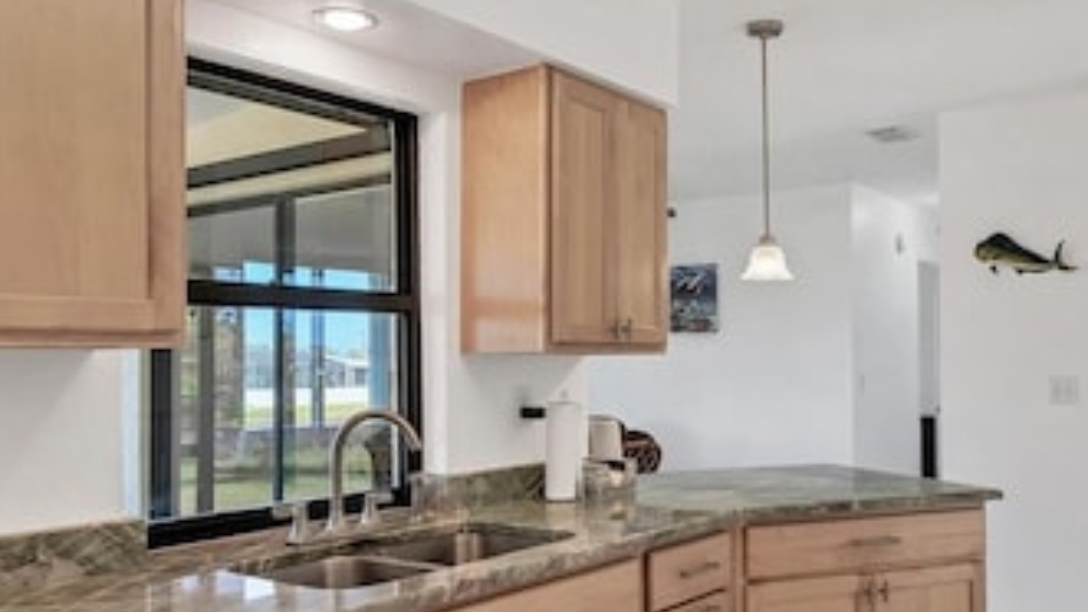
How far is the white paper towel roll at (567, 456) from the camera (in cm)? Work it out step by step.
Opposite edges: (565, 398), (565, 503)
True size ≈ 31.4 cm
Size in pixels = 503 - 398 = 105 px
Focal length ≈ 1040 px
Distance = focal length × true size / size in pixels = 1040 × 31.4 / 105 = 311.0 cm
